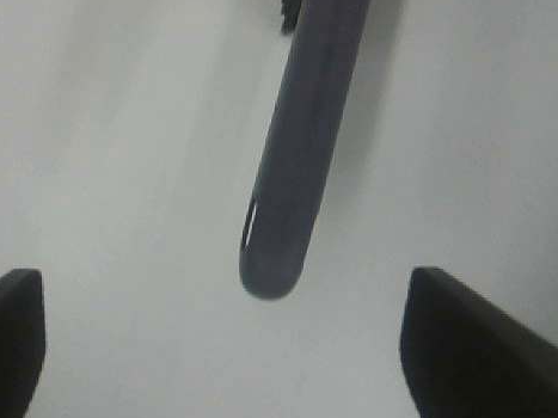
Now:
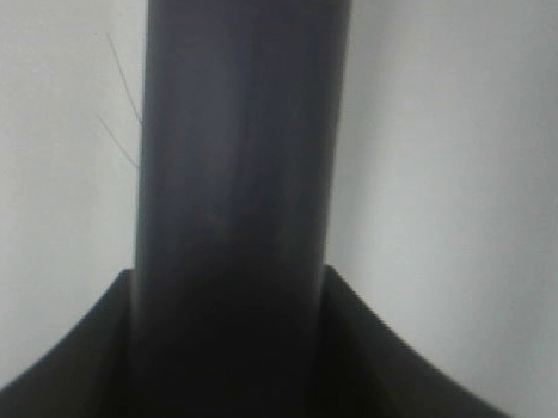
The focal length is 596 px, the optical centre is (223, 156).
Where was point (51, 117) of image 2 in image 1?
[192, 145]
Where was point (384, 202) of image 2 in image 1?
[397, 246]
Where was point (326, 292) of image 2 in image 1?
on the gripper
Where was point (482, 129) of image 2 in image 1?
[466, 206]
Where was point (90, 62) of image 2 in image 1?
[224, 116]
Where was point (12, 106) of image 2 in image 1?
[170, 134]
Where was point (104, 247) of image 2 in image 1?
[202, 241]
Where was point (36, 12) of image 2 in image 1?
[200, 82]
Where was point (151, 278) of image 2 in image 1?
moved
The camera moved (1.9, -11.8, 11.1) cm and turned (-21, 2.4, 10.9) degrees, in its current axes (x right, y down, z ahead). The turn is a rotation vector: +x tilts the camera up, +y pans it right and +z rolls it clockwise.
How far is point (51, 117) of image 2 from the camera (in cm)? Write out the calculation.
Match in image 1: (192, 145)
Lens distortion: small
Without the rotation = (192, 145) rotated by (21, -2.4, -10.9) degrees = (140, -75)
Shift in y = -75 − 117 = -192 px
Pixels from centre = -75 − 156 = -231 px
Depth = (focal length × move down − pixels from centre × move ahead) ÷ shift = (596 × (-11.8) − (-231) × 11.1) ÷ (-192) = (-7032.8 − (-2564.1)) ÷ (-192) = -4468.7 ÷ (-192) = 23.3 cm
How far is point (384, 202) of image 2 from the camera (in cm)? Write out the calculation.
Match in image 1: (397, 246)
Lens distortion: small
Without the rotation = (397, 246) rotated by (21, -2.4, -10.9) degrees = (367, -7)
Shift in y = -7 − 202 = -209 px
Pixels from centre = -7 − 156 = -163 px
Depth = (focal length × move down − pixels from centre × move ahead) ÷ shift = (596 × (-11.8) − (-163) × 11.1) ÷ (-209) = (-7032.8 − (-1809.3)) ÷ (-209) = -5223.5 ÷ (-209) = 25.0 cm
